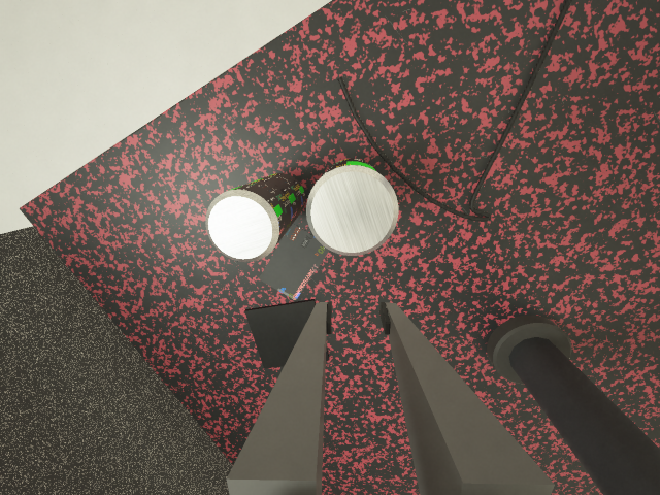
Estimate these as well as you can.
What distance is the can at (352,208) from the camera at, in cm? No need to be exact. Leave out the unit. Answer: 20
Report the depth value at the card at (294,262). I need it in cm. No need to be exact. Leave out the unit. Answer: 35
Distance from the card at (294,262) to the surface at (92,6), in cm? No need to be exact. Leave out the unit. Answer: 142
